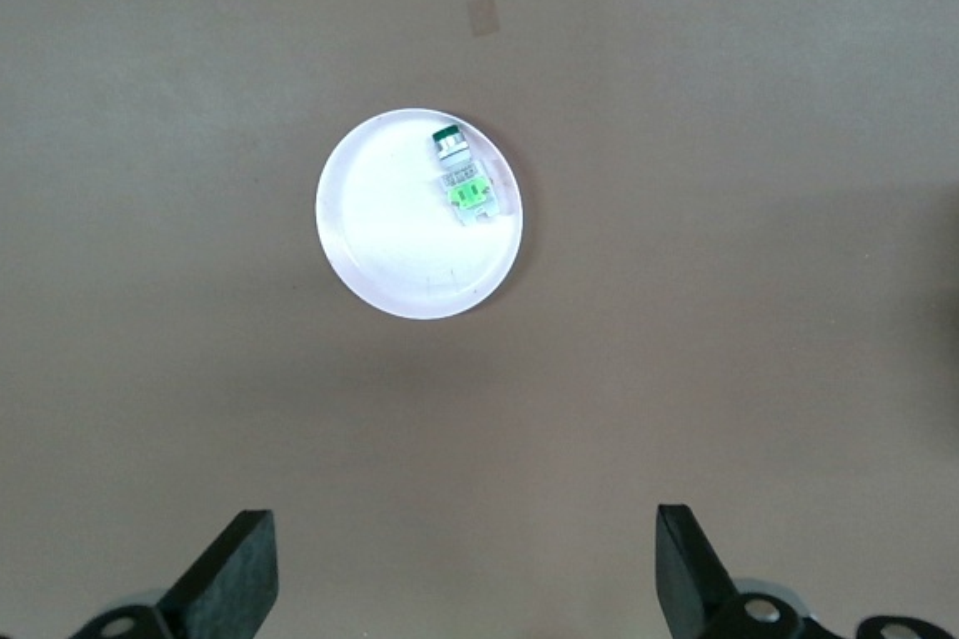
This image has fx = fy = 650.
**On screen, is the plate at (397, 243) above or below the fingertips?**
Above

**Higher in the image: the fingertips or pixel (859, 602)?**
The fingertips

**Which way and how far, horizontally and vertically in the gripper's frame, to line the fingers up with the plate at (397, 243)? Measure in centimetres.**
Left by 9.4 cm, then up by 5.5 cm

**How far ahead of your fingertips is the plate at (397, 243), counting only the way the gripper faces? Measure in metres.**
~0.428 m

